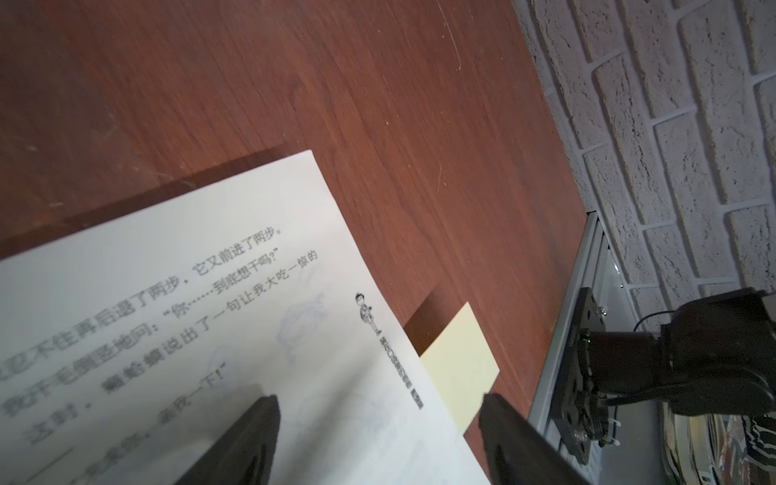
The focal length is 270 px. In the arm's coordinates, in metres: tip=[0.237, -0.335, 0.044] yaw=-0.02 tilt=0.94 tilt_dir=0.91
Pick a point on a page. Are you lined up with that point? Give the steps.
Page: at (211, 302)
Spot straight below the gripper: (334, 381)
Gap right in the picture ≈ -0.052 m
Gap up in the picture ≈ 0.031 m
Picture right, in the arm's axes = (cos(yaw), sin(yaw)) = (cos(-0.02), sin(-0.02)) = (1.000, -0.020)
Picture up, in the arm's axes = (-sin(yaw), cos(yaw)) = (0.020, 1.000)
Move = gap right × picture right + gap up × picture up = -0.052 × (1.000, -0.020) + 0.031 × (0.020, 1.000) = (-0.051, 0.032) m
Target = tip + move = (0.237, -0.335) + (-0.051, 0.032) = (0.186, -0.303) m
Length of the move = √((-0.051)² + 0.032²) = 0.060 m
Lined up (within 0.02 m)? 0.060 ≥ 0.02, so no
